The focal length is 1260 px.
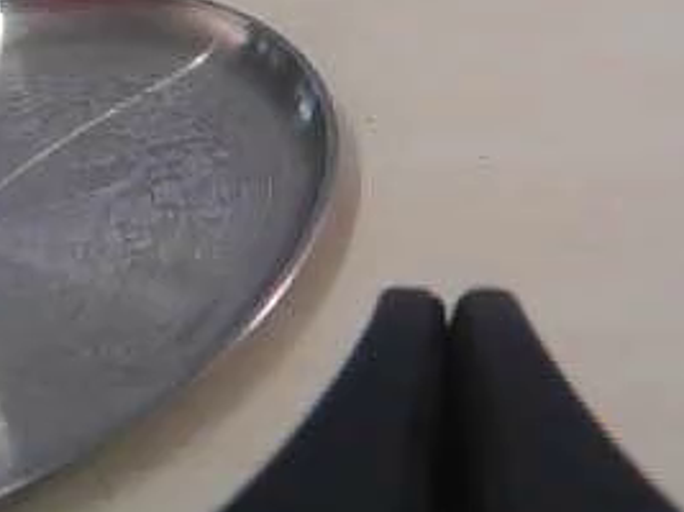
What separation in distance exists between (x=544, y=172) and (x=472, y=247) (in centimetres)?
4.2

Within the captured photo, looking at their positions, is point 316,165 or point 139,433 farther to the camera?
point 316,165

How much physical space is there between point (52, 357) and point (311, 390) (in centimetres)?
8.1

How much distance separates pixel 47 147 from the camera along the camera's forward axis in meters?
0.466

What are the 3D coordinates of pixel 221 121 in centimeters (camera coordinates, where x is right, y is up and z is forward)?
(-4.4, 4.9, 46.3)

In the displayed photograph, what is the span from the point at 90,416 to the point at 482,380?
0.288 m

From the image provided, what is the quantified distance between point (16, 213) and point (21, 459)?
0.107 metres

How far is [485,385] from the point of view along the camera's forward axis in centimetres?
9.8

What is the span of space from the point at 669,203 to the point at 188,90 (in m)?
0.185

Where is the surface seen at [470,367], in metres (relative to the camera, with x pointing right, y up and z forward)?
(0.010, -0.009, 0.101)

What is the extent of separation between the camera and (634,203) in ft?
1.336

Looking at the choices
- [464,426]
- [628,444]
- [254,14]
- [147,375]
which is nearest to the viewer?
[464,426]

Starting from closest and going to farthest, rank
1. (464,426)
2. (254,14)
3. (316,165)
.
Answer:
(464,426)
(316,165)
(254,14)

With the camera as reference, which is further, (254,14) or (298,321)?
(254,14)

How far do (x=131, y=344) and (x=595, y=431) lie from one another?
1.023ft

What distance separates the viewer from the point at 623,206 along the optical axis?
0.407 meters

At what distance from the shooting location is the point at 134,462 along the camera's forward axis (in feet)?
1.193

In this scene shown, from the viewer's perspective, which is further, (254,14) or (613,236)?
(254,14)

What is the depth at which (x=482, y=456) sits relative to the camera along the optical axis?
3.54 inches

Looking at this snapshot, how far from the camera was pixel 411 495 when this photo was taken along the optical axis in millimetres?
84

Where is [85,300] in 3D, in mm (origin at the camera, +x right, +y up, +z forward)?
(-80, -13, 408)

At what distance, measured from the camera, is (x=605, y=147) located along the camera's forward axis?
16.93 inches

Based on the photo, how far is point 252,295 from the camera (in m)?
0.390
